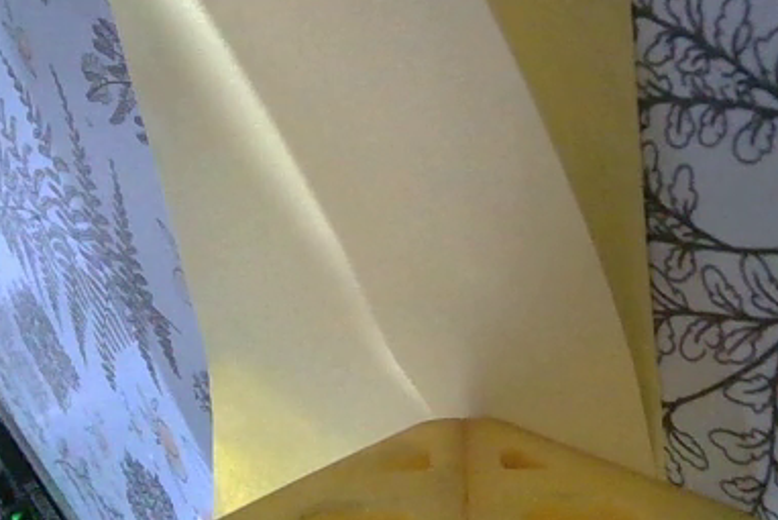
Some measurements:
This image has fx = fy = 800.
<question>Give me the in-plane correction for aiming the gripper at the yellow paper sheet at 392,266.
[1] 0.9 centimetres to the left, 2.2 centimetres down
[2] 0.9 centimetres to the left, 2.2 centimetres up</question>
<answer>[2] 0.9 centimetres to the left, 2.2 centimetres up</answer>
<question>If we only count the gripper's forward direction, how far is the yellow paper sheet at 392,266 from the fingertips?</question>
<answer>0.7 centimetres.</answer>
